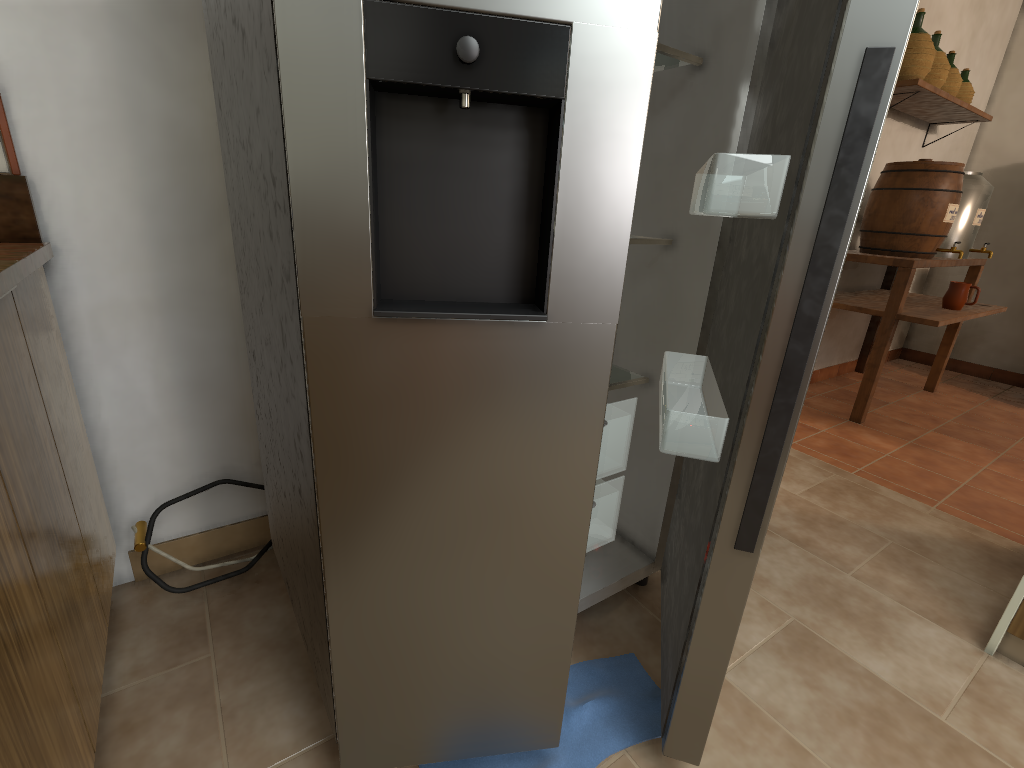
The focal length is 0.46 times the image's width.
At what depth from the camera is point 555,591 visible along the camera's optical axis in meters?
0.80

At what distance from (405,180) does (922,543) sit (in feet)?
6.93

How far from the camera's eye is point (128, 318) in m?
1.16

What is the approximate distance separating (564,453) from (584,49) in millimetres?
496

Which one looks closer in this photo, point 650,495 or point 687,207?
point 687,207

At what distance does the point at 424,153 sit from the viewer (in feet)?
1.97

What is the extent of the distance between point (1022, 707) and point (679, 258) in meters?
1.33

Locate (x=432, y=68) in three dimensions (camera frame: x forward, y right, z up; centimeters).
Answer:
(51.7, -8.4, 33.3)

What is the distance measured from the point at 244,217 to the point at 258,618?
98.4 cm

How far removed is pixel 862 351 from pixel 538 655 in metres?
3.91

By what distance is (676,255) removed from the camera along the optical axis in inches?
47.04

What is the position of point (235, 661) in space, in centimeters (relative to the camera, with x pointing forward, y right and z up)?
(114.0, -64.3, -64.5)

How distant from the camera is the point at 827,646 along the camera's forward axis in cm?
128.6

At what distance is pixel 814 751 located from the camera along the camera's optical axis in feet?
3.37

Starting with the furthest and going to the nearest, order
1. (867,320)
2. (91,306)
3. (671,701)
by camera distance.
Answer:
(867,320) → (91,306) → (671,701)

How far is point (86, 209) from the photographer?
105.9 cm

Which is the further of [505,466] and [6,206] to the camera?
[6,206]

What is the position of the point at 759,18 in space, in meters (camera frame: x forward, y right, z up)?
(0.960, 0.485, 0.716)

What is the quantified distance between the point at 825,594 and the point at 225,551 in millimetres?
1795

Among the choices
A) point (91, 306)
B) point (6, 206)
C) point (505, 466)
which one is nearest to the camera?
point (505, 466)

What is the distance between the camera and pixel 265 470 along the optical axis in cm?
130.0

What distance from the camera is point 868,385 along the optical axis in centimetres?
269.0
